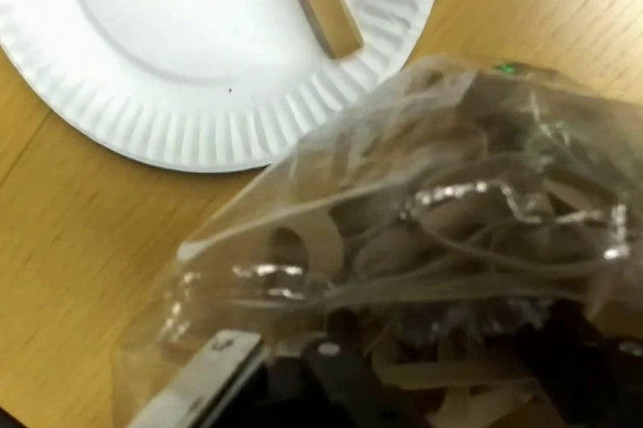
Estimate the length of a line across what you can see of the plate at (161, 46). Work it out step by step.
Real span: about 19.1 cm
Opposite edges: (14, 64), (402, 64)
Apparent span = 402 - 14 = 388 px
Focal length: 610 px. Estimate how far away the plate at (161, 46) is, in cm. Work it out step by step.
Distance from the camera = focal length * real span / apparent span = 610 * 19.1 / 388 = 30.0 cm
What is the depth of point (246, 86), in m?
0.30
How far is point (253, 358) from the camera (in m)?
0.12
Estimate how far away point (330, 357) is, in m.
0.12
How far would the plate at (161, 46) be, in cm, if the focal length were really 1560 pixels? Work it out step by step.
Distance from the camera = focal length * real span / apparent span = 1560 * 19.1 / 388 = 76.8 cm
